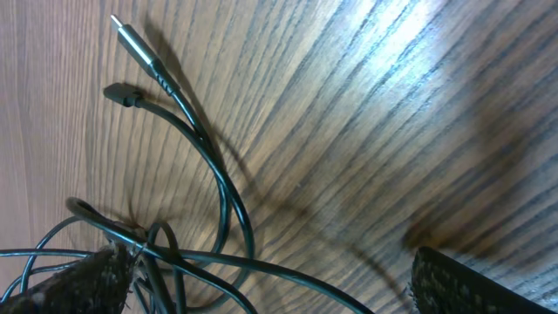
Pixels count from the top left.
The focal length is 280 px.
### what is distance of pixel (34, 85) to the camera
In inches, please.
Around 9.1 inches

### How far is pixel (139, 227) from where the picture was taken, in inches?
Around 8.3 inches

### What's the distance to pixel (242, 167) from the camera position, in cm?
Around 13.7 centimeters

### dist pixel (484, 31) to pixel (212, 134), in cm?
Around 11.2 centimeters

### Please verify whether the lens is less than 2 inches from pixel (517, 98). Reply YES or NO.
NO

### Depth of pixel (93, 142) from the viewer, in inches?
Around 8.2 inches

